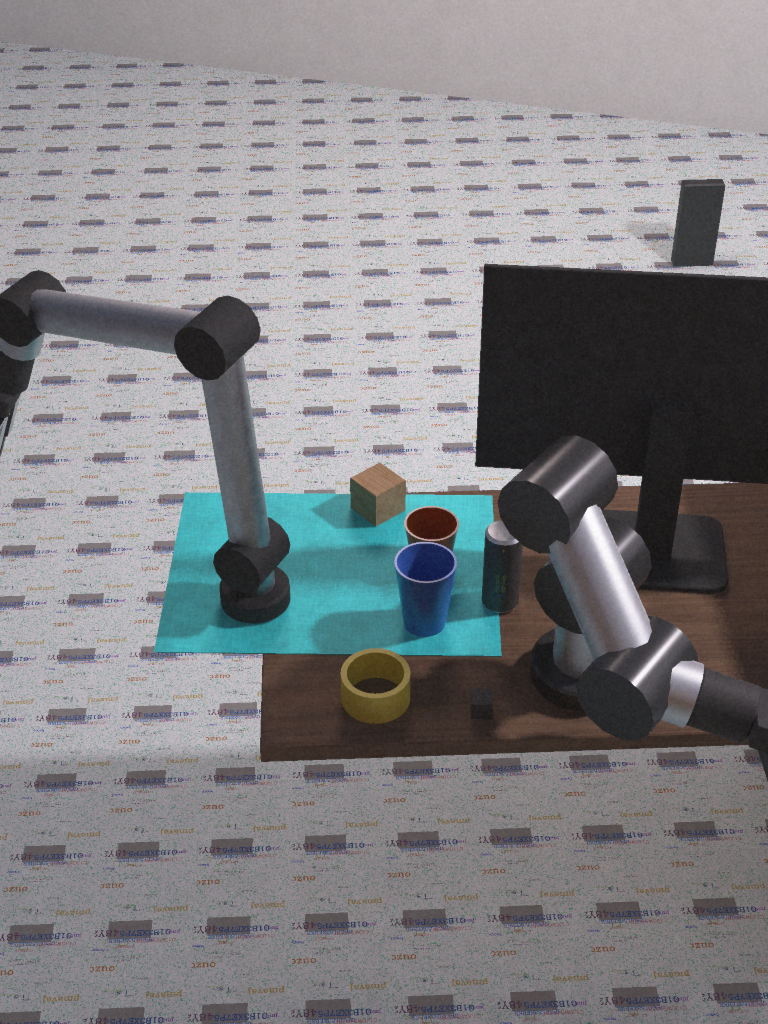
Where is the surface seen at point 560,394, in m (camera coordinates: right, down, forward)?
(0.244, -0.162, 2.058)

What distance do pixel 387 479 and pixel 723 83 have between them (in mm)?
2916

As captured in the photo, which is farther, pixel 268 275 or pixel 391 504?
pixel 268 275

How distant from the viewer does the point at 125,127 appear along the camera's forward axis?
4768 mm

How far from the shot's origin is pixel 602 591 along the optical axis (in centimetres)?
180.9

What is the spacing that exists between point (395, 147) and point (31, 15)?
151.6cm

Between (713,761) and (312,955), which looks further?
(713,761)

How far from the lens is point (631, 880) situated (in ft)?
8.209

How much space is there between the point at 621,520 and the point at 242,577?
60.0 centimetres

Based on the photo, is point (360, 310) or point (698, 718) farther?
point (360, 310)

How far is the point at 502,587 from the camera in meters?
2.086

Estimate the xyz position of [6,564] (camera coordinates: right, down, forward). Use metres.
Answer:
(-0.793, 0.110, 3.129)

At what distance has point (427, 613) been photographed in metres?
2.048

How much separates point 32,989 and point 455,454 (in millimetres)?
1566

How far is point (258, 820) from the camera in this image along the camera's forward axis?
2.603 m

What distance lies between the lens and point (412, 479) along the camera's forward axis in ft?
10.989

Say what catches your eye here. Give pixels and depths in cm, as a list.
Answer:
- monitor [632,391]: 204.3 cm
- cup [425,586]: 200.8 cm

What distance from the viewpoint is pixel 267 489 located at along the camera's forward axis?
10.902ft
